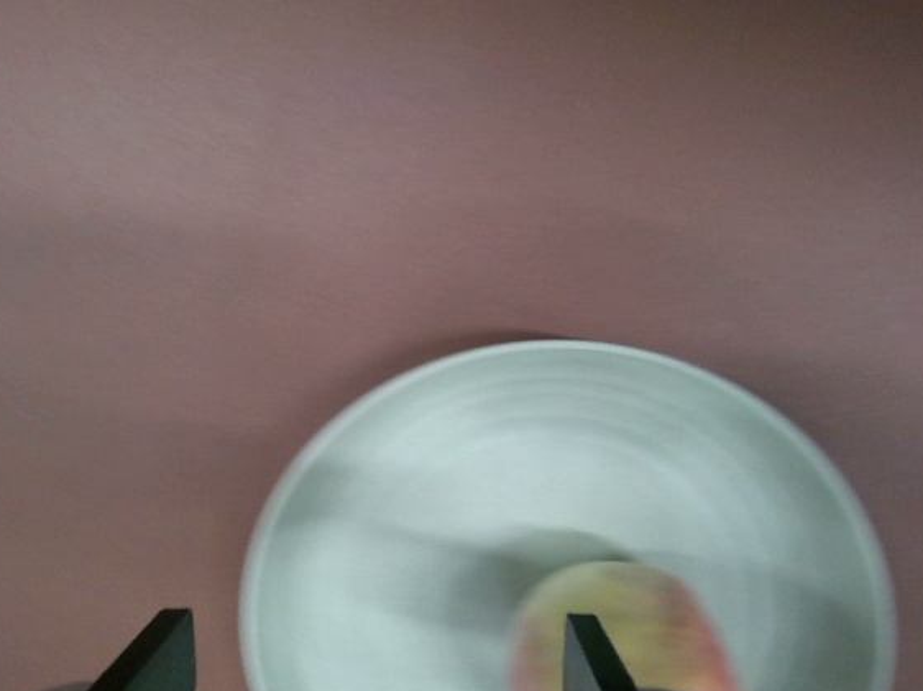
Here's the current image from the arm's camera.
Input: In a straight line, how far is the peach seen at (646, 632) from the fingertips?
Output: 3.0 in
